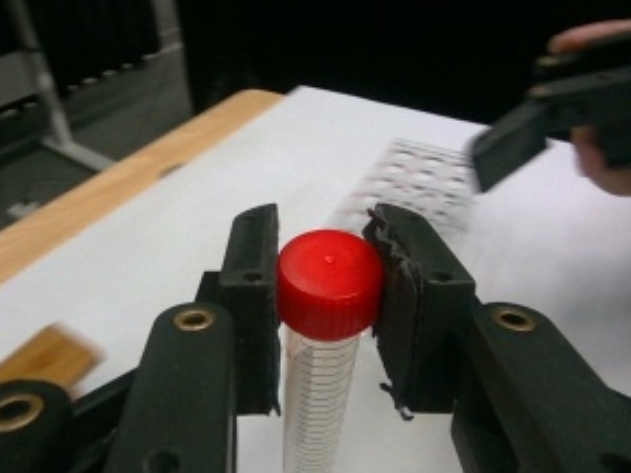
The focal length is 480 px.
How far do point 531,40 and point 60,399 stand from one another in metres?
1.02

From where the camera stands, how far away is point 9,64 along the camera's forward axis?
150.1 centimetres

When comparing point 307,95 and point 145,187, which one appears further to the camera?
point 307,95

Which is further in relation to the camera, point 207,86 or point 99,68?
point 99,68

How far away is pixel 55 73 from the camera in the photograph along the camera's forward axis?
207.7cm

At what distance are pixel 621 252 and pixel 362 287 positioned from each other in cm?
40.8

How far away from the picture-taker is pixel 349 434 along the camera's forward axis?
0.28 metres

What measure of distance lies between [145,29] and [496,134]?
260.1 centimetres

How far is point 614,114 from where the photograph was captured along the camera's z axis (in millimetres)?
204

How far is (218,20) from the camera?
56.19 inches

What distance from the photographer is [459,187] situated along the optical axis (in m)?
0.37

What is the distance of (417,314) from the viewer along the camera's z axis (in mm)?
76

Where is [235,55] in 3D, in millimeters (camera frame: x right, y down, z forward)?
(-262, -588, 1523)

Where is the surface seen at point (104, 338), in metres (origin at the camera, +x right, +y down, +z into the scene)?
(-0.153, 0.073, 0.333)

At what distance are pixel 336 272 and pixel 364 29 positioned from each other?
3.774 feet

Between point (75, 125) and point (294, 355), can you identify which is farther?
point (75, 125)

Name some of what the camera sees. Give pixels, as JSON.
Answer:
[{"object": "clear graduated tube", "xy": [318, 404]}]

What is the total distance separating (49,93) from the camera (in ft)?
5.20
